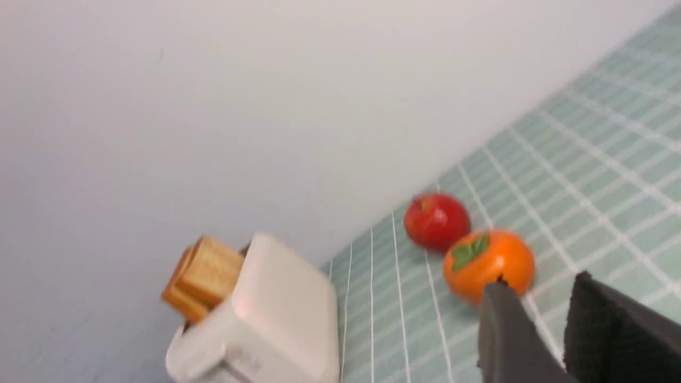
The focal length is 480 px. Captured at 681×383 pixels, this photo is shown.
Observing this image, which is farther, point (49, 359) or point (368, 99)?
point (49, 359)

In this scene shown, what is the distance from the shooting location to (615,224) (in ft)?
1.422

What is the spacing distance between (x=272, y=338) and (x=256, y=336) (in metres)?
0.017

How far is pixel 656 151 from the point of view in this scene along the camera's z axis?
1.530 ft

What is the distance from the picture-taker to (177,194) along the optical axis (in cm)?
86.1

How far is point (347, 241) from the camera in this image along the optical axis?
35.07 inches

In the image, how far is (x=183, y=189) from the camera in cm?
85.7

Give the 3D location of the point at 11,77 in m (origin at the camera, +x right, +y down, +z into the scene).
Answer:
(-0.542, -0.196, 0.772)

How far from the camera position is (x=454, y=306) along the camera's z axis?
514 millimetres

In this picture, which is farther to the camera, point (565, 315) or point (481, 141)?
point (481, 141)

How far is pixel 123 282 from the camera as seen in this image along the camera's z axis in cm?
95.4

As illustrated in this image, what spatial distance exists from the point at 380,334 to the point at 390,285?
8.8 centimetres

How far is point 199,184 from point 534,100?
1.894ft

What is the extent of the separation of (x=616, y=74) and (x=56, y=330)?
1119mm

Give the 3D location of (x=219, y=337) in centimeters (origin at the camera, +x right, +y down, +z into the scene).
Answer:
(-13.5, 14.1, 49.7)

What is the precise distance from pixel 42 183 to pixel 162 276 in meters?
0.266

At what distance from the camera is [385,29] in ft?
2.388

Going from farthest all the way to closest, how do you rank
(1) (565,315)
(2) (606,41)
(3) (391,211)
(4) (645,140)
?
(3) (391,211)
(2) (606,41)
(4) (645,140)
(1) (565,315)

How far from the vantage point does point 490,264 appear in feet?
1.407

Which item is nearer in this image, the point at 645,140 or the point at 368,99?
the point at 645,140

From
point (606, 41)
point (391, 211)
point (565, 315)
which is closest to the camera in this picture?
point (565, 315)

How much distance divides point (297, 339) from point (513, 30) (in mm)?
542

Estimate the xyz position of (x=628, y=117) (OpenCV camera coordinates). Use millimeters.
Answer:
(310, -92, 542)
